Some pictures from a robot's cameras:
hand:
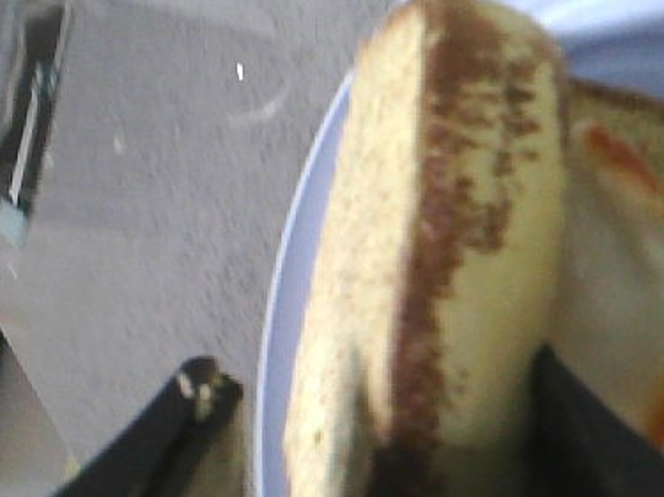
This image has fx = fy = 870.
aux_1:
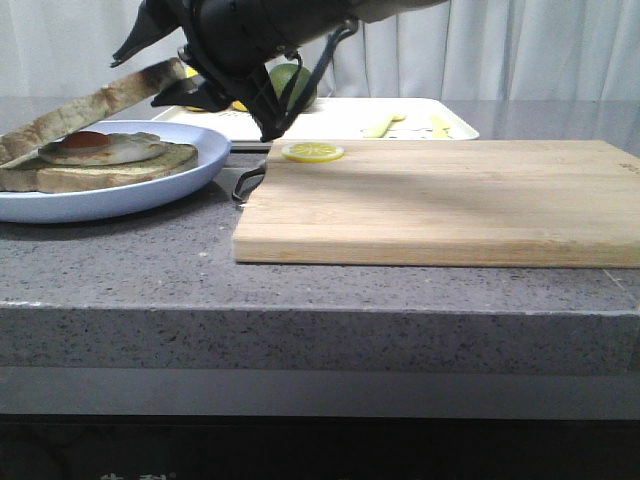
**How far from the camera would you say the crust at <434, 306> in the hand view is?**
10.0 centimetres

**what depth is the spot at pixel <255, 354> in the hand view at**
37.2 centimetres

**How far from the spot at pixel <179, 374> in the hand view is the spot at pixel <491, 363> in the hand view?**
3.7 centimetres

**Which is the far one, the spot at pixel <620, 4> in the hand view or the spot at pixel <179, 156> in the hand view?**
The spot at pixel <179, 156> in the hand view

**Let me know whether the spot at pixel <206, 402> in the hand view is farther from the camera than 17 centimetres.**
No

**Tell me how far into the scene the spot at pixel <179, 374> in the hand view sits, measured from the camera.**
10.8 centimetres

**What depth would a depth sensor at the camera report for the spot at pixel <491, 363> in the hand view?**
10.0 centimetres

